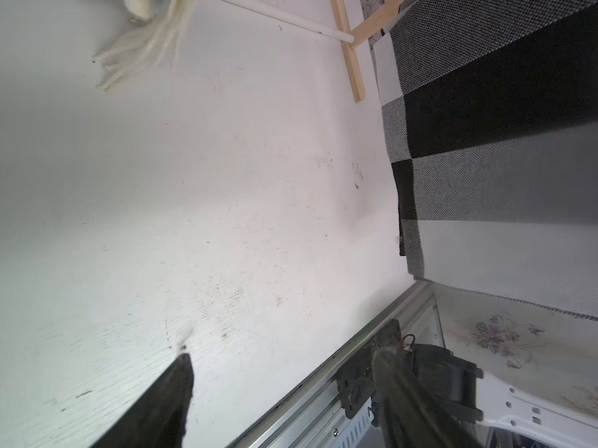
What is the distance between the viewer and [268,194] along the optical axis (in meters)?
0.34

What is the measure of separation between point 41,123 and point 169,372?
225 mm

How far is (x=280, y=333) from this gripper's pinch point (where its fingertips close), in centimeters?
25.0

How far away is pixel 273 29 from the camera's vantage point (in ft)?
1.25

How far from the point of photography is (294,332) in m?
0.35

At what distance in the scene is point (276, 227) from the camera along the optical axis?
0.34m

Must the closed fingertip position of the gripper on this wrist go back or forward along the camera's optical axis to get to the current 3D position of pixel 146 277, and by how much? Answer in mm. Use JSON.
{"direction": "forward", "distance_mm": 129}

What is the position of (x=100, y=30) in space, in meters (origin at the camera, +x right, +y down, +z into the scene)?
(-0.185, -0.170, 0.223)

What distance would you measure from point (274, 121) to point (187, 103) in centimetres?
12.5

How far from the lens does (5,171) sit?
0.17 meters

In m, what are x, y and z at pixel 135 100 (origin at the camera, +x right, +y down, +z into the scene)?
(-0.160, -0.113, 0.236)

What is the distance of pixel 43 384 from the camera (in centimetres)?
17.3

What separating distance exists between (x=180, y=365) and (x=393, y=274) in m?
0.54

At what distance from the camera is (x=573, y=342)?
1.767 ft

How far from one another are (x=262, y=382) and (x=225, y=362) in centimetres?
6.2

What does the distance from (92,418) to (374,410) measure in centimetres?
41.9

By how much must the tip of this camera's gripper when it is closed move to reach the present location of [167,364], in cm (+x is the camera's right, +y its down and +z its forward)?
(-11.8, 7.3, 13.3)

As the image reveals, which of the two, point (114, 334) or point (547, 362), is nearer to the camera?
point (114, 334)

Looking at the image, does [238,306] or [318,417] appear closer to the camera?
[238,306]

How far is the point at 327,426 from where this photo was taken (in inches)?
14.55

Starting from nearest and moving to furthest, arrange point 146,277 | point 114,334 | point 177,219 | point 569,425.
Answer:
point 114,334
point 146,277
point 177,219
point 569,425

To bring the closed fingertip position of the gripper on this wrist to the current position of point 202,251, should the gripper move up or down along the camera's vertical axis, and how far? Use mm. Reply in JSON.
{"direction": "up", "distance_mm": 22}

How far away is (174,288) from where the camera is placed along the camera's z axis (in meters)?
0.24

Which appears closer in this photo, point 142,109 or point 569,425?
point 142,109

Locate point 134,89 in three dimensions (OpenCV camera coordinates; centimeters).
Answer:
(-16.1, -12.4, 23.7)

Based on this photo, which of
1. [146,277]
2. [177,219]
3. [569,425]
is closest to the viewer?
[146,277]

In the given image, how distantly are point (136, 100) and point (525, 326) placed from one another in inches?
32.20
